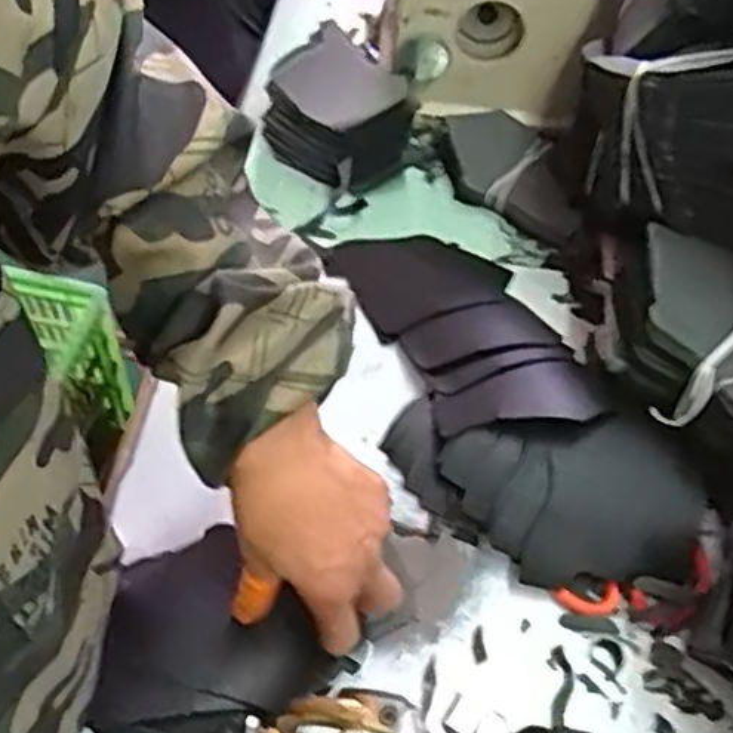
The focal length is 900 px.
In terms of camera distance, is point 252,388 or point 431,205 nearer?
point 252,388

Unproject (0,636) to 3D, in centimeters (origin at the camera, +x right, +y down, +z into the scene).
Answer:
(-15.1, 11.1, 35.9)

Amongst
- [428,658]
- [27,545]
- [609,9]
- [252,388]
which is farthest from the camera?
[609,9]

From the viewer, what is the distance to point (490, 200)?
2.562 ft

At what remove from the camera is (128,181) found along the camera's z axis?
15.19 inches

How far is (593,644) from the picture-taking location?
1.791 ft

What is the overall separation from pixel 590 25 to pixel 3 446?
2.040 ft

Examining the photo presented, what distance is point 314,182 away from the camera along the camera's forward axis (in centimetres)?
78.7

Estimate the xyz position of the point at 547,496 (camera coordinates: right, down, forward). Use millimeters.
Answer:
(115, 84, 577)

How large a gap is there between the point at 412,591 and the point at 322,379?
20.7 cm

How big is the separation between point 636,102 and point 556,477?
25.5 centimetres

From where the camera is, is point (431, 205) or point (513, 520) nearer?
point (513, 520)

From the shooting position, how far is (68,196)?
1.250ft

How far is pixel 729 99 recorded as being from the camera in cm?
55.8

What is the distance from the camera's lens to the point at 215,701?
47.8 centimetres

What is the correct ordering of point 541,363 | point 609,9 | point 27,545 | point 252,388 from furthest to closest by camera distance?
point 609,9 > point 541,363 > point 252,388 > point 27,545

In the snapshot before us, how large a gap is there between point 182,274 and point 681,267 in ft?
1.102

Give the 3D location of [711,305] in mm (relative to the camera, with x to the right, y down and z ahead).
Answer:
(215, -37, 571)

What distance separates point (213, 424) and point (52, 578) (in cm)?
10.0

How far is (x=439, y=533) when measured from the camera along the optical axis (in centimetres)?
58.7

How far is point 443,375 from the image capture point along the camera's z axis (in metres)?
0.643

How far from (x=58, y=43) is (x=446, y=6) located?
521mm

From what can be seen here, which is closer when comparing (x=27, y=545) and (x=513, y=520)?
(x=27, y=545)
